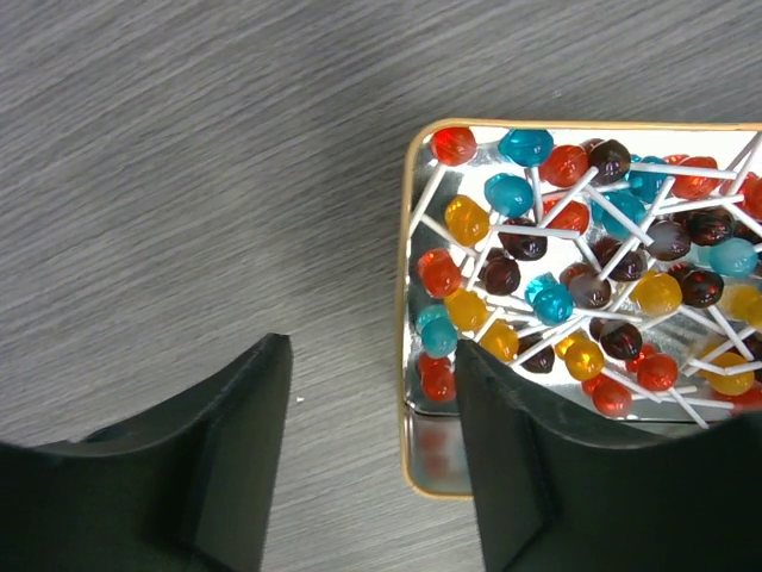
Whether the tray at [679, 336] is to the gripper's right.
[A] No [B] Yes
[B] Yes

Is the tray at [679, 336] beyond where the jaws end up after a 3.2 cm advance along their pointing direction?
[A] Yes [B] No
[B] No

